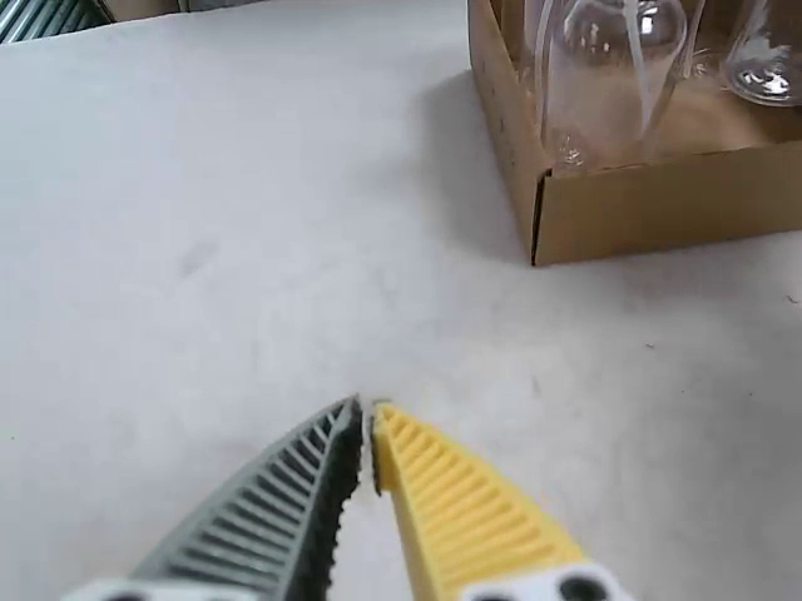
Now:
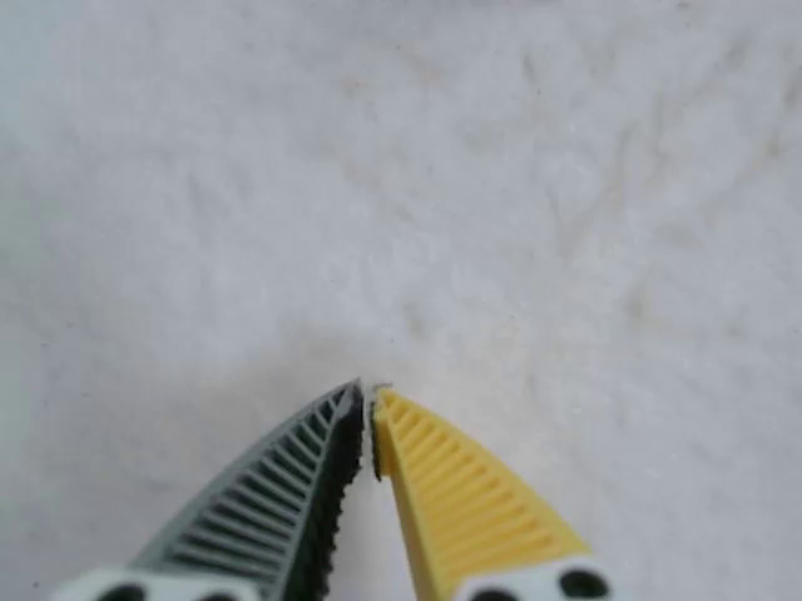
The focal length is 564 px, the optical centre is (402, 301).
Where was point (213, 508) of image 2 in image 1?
on the gripper
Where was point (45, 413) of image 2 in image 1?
out of view
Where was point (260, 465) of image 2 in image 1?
on the gripper
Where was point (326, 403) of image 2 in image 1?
on the gripper
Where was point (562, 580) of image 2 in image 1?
on the gripper
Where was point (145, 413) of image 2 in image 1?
out of view
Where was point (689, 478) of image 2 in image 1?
out of view
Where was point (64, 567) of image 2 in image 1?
out of view
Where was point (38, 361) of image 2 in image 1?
out of view
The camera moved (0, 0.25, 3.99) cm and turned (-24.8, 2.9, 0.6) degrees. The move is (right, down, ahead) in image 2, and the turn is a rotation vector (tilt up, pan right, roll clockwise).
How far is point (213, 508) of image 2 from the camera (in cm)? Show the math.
Match in image 1: it moves with the camera, so can't triangulate
Depth by eye ≈ 9.1 cm
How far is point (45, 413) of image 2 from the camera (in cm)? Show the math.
Match in image 1: out of view, so can't triangulate
Depth by eye ≈ 14.8 cm
